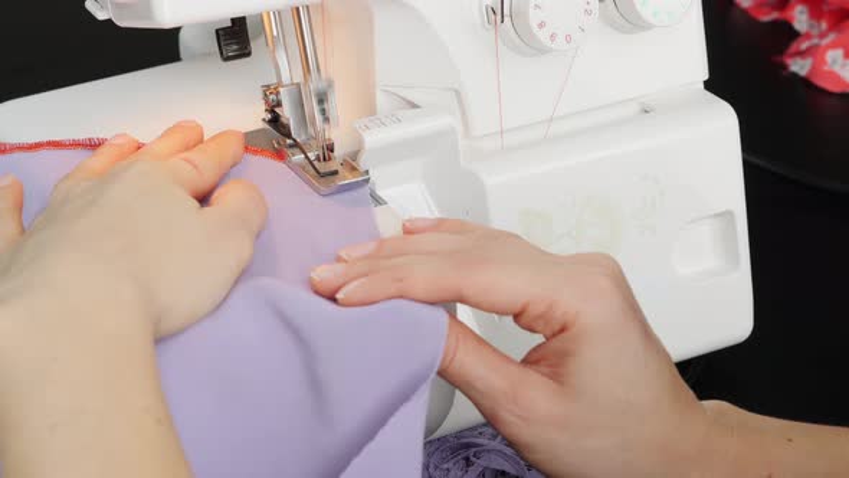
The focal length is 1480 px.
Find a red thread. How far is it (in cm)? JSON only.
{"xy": [498, 74], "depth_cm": 56.0}
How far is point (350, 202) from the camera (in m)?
0.52
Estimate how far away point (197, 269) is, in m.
0.45
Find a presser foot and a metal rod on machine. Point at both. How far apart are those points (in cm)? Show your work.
Presser foot: at (323, 170), depth ≈ 53.5 cm
Metal rod on machine: at (310, 72), depth ≈ 53.3 cm
Difference across the image ≈ 3.5 cm
Depth difference = 53.5 − 53.3 = 0.2 cm
Total distance = √(difference across the image² + depth difference²) = √(3.5² + 0.2²) = 3.5 cm
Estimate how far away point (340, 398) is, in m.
0.45
